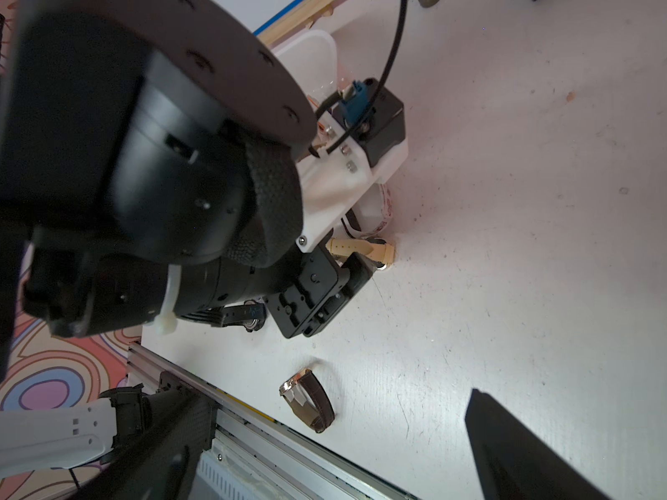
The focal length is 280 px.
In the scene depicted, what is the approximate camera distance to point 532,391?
0.697ft

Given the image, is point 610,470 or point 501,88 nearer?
point 610,470

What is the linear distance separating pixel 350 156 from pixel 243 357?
365mm

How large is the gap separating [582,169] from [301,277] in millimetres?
225

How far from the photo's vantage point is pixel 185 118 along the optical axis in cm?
7.7

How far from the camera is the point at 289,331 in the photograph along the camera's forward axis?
198mm

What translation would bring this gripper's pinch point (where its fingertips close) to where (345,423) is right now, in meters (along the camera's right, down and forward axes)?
(0.010, 0.130, 0.216)

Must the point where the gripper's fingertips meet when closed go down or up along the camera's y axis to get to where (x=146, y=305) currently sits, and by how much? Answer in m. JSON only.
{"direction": "up", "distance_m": 0.028}

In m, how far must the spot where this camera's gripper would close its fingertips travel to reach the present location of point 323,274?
0.095

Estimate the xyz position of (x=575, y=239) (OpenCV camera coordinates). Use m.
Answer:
(0.183, -0.007, 0.206)

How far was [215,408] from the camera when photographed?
1.503 feet

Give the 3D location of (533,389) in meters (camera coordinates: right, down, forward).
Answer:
(0.155, 0.101, 0.212)

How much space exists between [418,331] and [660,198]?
0.639 ft

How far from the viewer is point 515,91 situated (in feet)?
0.787

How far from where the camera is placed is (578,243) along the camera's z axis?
0.670ft

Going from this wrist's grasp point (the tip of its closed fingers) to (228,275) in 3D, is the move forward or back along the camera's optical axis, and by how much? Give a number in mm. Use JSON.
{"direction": "forward", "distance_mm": 60}

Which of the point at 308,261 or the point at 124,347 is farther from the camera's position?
the point at 124,347

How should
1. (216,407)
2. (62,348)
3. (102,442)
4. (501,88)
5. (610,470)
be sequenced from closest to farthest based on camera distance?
(610,470)
(501,88)
(102,442)
(216,407)
(62,348)

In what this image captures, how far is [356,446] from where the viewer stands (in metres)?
0.301

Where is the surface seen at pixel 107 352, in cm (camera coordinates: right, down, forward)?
(-52.9, 22.4, 67.4)

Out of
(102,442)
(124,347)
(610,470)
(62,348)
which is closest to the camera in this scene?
(610,470)

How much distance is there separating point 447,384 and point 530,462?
0.653 feet

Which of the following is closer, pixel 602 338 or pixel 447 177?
pixel 602 338

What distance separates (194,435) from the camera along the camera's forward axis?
0.279 ft

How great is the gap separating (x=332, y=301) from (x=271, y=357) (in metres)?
0.244

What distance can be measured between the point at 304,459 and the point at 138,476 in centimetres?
34.1

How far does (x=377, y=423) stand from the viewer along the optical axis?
289 millimetres
